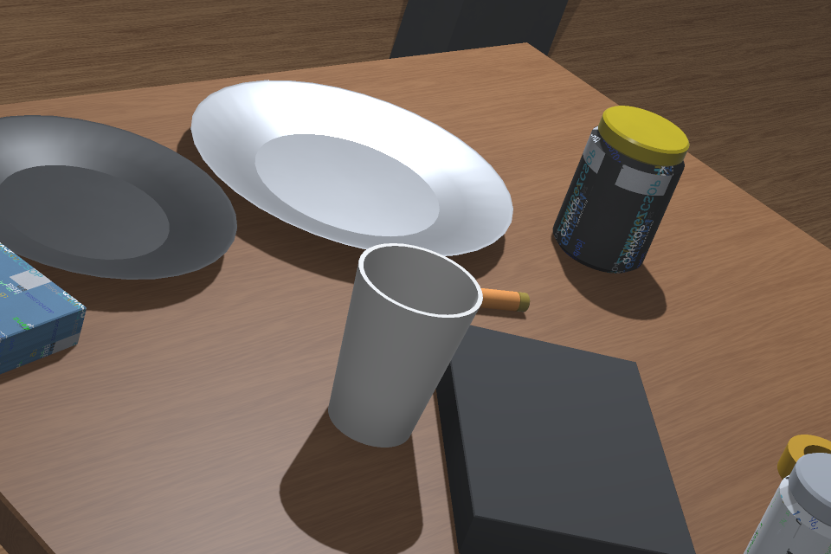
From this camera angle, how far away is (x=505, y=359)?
118.8 cm

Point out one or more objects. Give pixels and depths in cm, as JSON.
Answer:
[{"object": "box", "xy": [554, 452], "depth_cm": 111.1}]

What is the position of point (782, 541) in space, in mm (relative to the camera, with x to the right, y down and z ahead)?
(222, 160, 1052)

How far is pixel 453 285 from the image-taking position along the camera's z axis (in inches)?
43.72

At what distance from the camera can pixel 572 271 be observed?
54.82 inches

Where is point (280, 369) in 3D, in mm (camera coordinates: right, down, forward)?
(-89, 61, 1151)

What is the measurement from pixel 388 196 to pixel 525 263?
4.85 inches

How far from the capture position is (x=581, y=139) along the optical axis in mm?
1617

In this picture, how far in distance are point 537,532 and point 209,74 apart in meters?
2.529

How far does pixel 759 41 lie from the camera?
15.297 feet

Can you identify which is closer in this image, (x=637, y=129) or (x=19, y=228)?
(x=19, y=228)

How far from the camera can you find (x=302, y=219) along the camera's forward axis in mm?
1310

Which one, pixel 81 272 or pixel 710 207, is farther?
pixel 710 207

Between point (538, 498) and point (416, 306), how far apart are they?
0.497ft

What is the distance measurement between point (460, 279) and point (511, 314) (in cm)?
20.4

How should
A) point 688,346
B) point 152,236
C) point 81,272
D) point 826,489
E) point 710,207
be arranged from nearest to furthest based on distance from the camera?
point 826,489
point 81,272
point 152,236
point 688,346
point 710,207

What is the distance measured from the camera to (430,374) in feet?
3.547

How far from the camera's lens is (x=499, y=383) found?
116.0 centimetres
